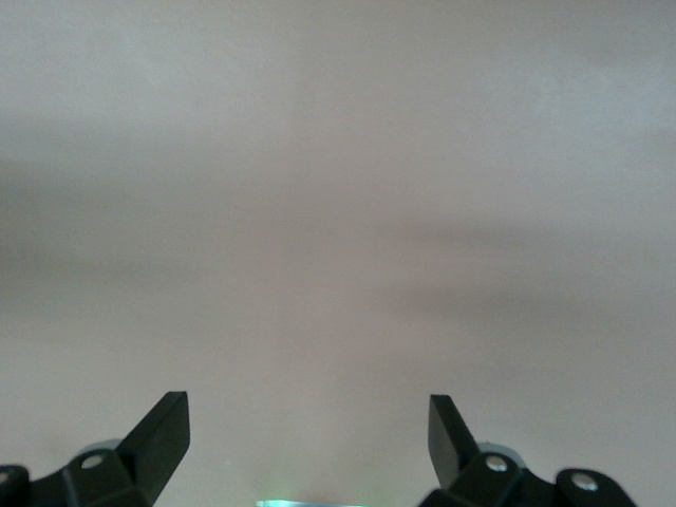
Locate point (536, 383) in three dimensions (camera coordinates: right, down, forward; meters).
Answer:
(0.289, 0.191, 0.601)

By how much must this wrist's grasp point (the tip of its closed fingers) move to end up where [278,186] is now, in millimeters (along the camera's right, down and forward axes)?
(-68, -147, 355)

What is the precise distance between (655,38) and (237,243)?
55.9 cm

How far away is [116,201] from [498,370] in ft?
1.885

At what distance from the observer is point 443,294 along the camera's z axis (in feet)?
1.839

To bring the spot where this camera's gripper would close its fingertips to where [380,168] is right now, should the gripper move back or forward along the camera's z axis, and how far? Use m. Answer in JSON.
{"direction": "forward", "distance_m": 0.349}

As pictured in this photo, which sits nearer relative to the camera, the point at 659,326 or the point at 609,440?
the point at 659,326

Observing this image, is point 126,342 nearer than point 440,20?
No

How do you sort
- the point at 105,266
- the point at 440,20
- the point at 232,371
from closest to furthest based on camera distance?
the point at 440,20 → the point at 105,266 → the point at 232,371

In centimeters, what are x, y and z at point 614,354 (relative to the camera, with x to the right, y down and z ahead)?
(39.7, 14.4, 58.8)

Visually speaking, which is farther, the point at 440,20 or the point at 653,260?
the point at 653,260

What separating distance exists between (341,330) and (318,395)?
4.43 inches

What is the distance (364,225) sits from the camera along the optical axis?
0.533 meters

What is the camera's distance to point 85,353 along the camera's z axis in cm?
58.4

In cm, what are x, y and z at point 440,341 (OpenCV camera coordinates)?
(14.3, 12.3, 58.1)

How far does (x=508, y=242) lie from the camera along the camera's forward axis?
1.774 feet

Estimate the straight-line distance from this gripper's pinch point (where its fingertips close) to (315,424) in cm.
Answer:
49.7

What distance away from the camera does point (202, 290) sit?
55.8 cm

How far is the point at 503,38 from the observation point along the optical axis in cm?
47.1

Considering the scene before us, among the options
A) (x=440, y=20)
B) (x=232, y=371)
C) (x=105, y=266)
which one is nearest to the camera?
(x=440, y=20)

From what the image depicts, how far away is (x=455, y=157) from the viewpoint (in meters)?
0.510

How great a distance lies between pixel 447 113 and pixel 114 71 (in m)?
0.400

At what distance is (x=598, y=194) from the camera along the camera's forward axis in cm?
52.3

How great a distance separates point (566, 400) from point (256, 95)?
0.614 metres

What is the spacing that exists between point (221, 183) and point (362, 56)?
23.1cm

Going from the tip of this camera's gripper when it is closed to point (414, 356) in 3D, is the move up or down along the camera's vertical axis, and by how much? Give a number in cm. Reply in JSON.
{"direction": "down", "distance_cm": 8.6}

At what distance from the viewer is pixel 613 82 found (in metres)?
0.486
